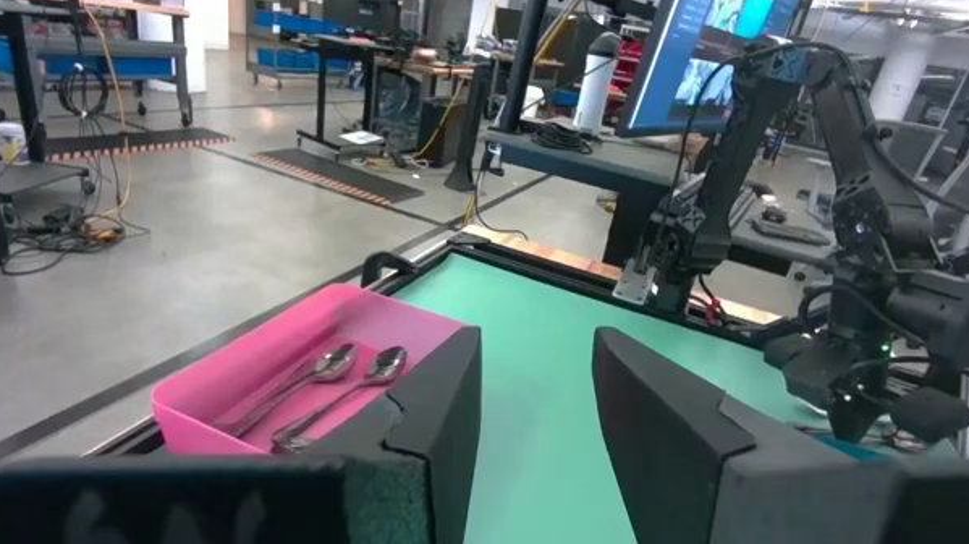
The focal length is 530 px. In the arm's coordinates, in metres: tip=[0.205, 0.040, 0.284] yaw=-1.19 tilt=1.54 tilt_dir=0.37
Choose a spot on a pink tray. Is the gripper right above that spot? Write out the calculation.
Pink tray: at (204, 397)
Where the gripper would land: below the image
Gap right in the image ≈ -0.215 m
Gap up in the image ≈ 0.281 m
Image right, in the arm's axes = (cos(yaw), sin(yaw)) = (cos(-1.19), sin(-1.19)) = (0.372, -0.928)
Image up, in the arm's axes = (-sin(yaw), cos(yaw)) = (0.928, 0.372)
Move = gap right · image right + gap up · image up = -0.215 · (0.372, -0.928) + 0.281 · (0.928, 0.372) = (0.181, 0.304) m
Goal = tip + move = (0.205, 0.040) + (0.181, 0.304) = (0.386, 0.344) m
Length of the move = √(0.181² + 0.304²) = 0.354 m
Lined up (within 0.02 m)? 0.354 ≥ 0.02, so no
